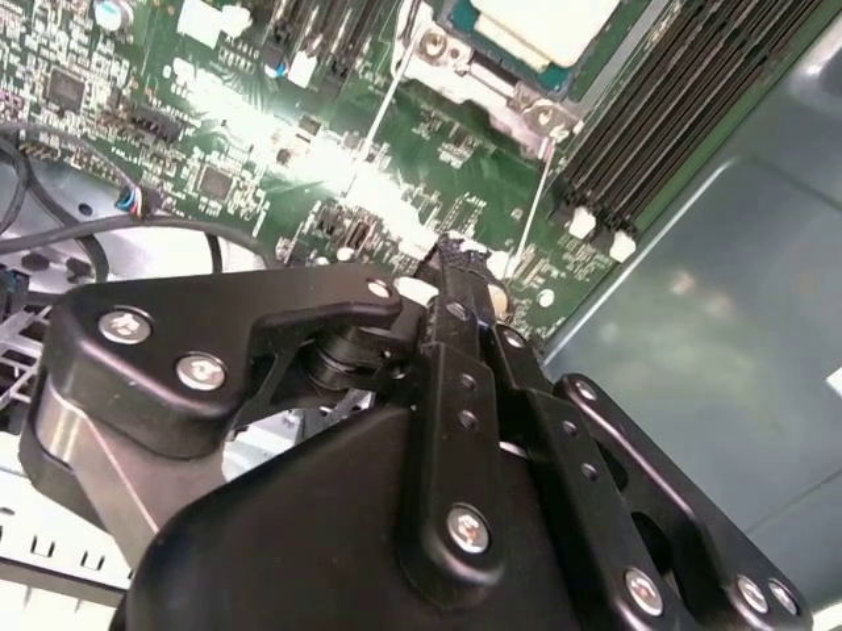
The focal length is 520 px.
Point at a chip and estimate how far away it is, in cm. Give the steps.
Location: (66, 91)
Opposite edges: (62, 109), (69, 73)
Apparent size = sqrt((69 - 62)^2 + (109 - 73)^2) = 37 px
Physical size ≈ 1.3 cm
Depth = focal length * physical size / apparent size = 520 * 1.3 / 37 = 18.3 cm
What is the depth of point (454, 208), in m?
0.212
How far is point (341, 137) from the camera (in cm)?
19.6
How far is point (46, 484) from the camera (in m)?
0.077
